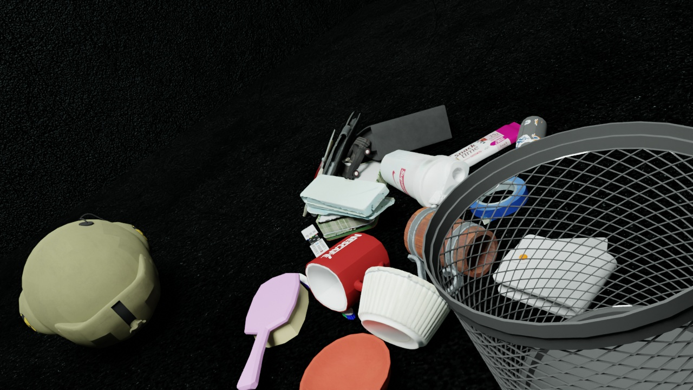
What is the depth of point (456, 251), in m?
0.657
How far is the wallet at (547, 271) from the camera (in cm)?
60.0
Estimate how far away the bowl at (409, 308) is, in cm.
61.6
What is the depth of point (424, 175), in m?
0.842
